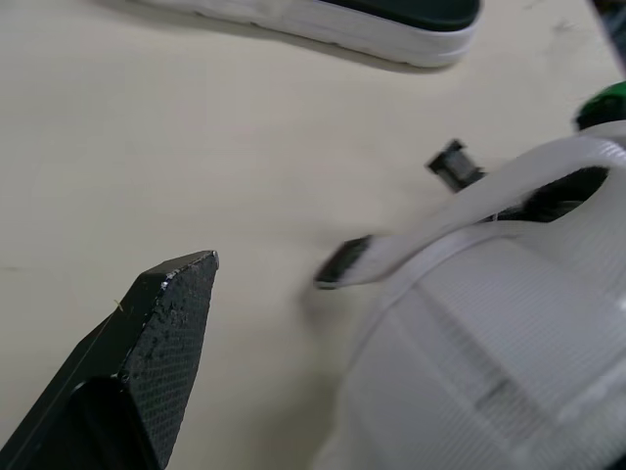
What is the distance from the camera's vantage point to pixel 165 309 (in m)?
0.07

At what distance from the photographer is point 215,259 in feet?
0.34

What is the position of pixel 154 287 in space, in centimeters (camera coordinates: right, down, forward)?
(-2.9, 1.0, 7.0)

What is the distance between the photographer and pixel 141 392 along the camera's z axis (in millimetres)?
61

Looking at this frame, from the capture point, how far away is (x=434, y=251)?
0.09m

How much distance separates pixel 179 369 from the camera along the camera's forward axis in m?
0.08

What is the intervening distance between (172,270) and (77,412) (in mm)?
29

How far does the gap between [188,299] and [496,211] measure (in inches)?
3.04

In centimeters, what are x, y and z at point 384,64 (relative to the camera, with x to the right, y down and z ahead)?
(4.9, -11.7, 26.2)

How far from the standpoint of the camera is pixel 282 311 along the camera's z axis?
0.15m

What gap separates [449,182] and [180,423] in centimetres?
12.6

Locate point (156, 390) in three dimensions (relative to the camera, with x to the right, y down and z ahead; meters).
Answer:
(-0.027, 0.027, 0.066)

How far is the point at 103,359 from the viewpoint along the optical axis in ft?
0.19

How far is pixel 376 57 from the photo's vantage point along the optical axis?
263 mm

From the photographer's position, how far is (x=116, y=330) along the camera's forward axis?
6.3cm
